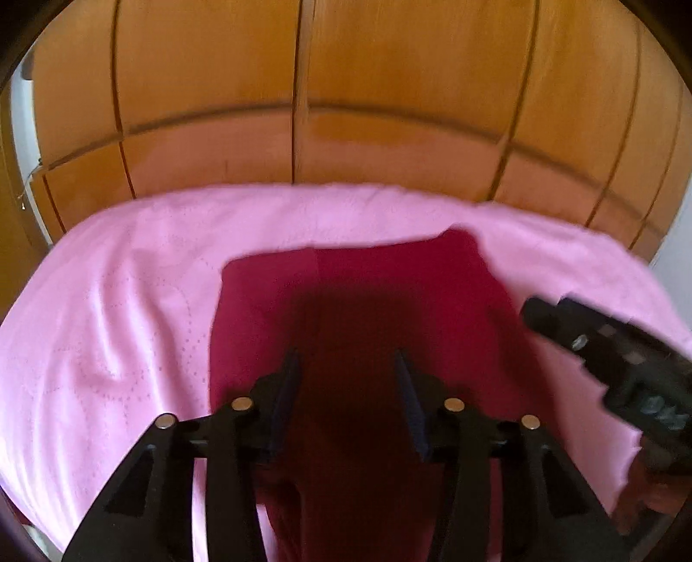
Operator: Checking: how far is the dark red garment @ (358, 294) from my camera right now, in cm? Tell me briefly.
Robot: About 21.8 centimeters from the camera.
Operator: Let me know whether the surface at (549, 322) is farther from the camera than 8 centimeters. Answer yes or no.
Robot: yes
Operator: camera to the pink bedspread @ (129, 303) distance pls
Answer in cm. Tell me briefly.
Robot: Roughly 21.2 centimeters.
